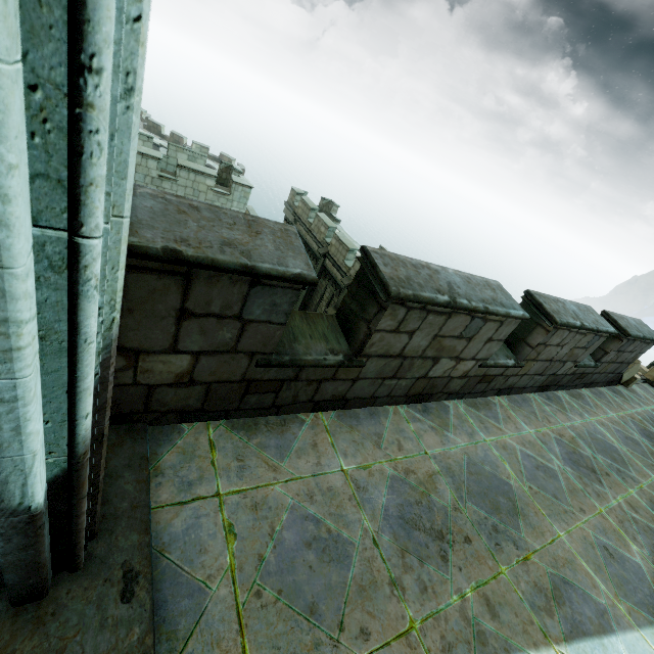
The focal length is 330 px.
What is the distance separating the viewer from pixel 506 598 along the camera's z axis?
2.77 metres

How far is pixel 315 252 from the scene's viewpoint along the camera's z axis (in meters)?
21.6

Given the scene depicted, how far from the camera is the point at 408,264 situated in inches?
132

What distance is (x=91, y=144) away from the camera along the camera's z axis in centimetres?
70

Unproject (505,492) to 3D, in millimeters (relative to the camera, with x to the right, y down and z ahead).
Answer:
(2074, 1919, 3803)

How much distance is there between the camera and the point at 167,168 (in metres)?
20.0

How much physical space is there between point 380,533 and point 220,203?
785 inches

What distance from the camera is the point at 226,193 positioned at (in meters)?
19.0

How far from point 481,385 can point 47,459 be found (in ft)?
16.9

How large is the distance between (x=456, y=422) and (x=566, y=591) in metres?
1.91

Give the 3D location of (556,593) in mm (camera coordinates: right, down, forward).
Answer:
(2110, 2449, 3008)

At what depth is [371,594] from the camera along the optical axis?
2.38 m

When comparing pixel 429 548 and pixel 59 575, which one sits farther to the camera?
pixel 429 548

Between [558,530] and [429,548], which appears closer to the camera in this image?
[429,548]

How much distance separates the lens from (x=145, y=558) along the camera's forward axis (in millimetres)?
1984

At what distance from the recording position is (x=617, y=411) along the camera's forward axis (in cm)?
738

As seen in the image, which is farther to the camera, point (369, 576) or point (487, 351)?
point (487, 351)

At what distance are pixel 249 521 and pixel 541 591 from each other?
273 centimetres

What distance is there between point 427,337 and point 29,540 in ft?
10.8

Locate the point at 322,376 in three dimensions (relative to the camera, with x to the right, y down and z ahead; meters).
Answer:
(-0.05, 0.49, 3.21)

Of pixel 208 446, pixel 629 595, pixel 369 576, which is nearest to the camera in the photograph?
pixel 369 576

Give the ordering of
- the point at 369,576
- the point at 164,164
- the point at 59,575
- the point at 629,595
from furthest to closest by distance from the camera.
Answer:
the point at 164,164, the point at 629,595, the point at 369,576, the point at 59,575

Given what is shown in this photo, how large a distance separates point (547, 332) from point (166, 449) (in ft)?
16.7
